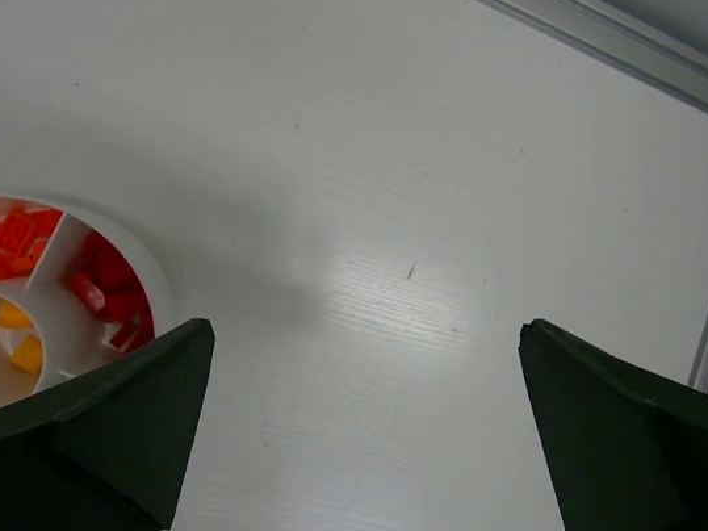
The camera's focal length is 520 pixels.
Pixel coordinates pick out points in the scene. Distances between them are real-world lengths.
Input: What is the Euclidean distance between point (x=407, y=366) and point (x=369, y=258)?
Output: Approximately 8.6 cm.
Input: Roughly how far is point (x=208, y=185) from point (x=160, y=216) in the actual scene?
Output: Best guess: 3.7 cm.
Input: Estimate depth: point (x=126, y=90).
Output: Roughly 34.3 cm.
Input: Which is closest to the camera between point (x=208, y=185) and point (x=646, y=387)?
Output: Point (x=646, y=387), it seems.
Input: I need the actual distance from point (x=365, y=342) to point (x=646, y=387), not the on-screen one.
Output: I'd say 29.6 cm.
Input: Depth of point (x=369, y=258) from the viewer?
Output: 37.8 cm, roughly.
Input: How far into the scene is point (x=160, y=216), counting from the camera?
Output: It's about 35.1 cm away.
